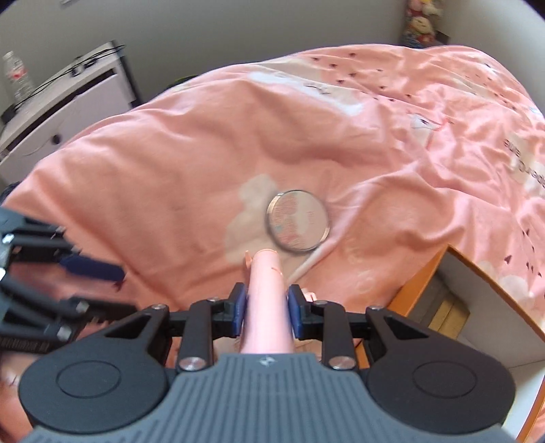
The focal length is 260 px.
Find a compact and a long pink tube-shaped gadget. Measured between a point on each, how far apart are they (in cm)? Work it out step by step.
Compact: pixel (297, 222), depth ≈ 29.0 cm
Long pink tube-shaped gadget: pixel (267, 303), depth ≈ 11.6 cm
Offset in the image plane ≈ 5.5 cm
Depth offset = 29.0 - 11.6 = 17.4 cm
Total distance = sqrt(offset in the image plane^2 + depth offset^2) = sqrt(5.5^2 + 17.4^2) = 18.2 cm
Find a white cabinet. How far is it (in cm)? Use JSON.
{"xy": [64, 115], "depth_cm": 44.5}
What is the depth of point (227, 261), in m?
0.27
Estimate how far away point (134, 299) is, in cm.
23.5
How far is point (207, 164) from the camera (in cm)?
27.1
